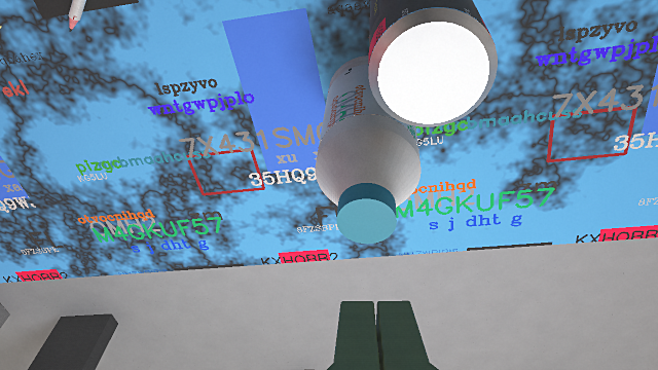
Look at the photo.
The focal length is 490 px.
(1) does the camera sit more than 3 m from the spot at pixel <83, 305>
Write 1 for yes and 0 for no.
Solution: 0
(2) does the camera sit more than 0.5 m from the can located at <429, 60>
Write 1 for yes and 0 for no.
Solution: 0
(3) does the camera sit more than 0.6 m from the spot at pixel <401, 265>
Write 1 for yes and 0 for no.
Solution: 1
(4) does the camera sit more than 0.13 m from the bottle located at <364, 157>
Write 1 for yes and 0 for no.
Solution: 1
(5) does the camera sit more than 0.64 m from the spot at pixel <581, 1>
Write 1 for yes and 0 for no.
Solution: 0
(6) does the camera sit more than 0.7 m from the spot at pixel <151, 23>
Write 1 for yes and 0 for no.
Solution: 0
